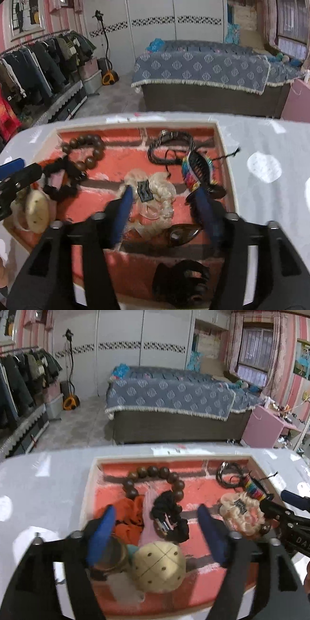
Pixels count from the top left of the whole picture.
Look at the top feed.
Question: depth of the cream scrunchie at 161,183
Roughly is fine. Use a full sentence.
Answer: The camera's distance to the cream scrunchie at 161,183 comes out to 16cm.

Question: camera to the brown clip at 182,234 distance pls
Roughly is fine. Use a full sentence.
Answer: The camera's distance to the brown clip at 182,234 comes out to 13cm.

Question: How far is the spot at 78,111 to the cream scrunchie at 161,183? Roughly is fine. Use a full sentence.
Answer: Going straight from the spot at 78,111 to the cream scrunchie at 161,183 covers 236cm.

